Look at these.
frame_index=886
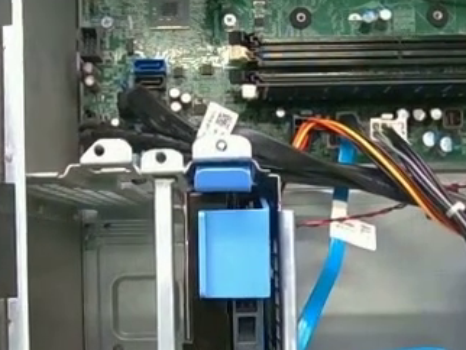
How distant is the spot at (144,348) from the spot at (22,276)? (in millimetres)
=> 173
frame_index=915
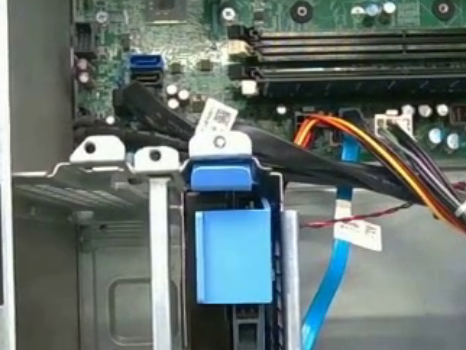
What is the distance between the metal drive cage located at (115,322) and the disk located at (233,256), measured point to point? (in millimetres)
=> 174
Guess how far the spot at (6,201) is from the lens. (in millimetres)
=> 151
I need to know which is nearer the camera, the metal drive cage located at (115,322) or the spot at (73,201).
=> spot at (73,201)
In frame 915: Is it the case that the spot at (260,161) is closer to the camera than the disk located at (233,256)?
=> no
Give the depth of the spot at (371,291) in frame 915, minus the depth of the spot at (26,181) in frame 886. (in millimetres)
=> 136
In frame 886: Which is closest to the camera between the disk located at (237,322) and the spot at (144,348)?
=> disk located at (237,322)
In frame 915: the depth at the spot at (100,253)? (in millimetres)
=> 313
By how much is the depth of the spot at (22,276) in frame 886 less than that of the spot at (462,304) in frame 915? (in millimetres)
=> 154
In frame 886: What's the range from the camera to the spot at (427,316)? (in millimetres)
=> 322
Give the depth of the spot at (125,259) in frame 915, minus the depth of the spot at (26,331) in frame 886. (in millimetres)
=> 156
